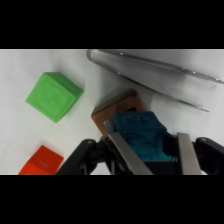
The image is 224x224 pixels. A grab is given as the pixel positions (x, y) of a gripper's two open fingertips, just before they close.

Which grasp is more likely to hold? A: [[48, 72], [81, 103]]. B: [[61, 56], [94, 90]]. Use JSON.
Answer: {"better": "A", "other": "misses"}

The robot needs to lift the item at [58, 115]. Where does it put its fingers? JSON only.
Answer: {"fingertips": [[36, 78], [76, 117]]}

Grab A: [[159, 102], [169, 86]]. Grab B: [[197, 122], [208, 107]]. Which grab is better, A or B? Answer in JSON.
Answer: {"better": "A", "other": "slips"}

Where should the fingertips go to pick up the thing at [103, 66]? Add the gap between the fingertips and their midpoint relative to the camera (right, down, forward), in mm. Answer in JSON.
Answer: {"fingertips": [[153, 103], [163, 81]], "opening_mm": 42, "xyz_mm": [83, -38, 218]}

